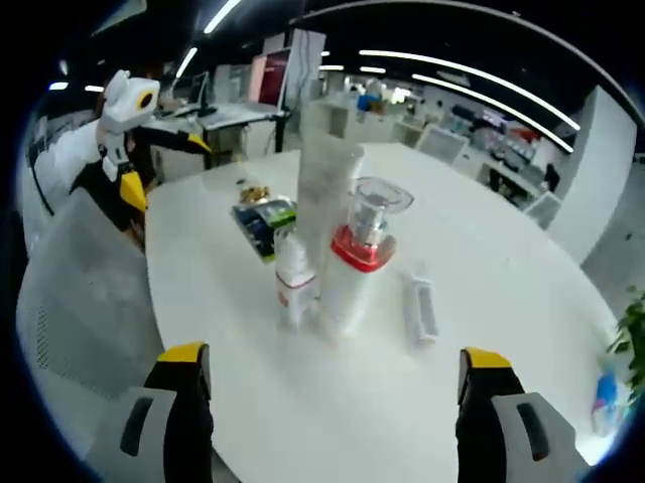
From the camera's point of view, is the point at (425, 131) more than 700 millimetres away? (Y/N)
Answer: Y
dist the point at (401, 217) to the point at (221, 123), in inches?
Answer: 22.7 inches
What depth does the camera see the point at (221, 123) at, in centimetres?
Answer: 48.6 centimetres
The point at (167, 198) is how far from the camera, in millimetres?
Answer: 375 millimetres
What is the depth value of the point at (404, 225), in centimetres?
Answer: 41.0 centimetres
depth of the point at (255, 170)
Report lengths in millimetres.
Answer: 514 millimetres
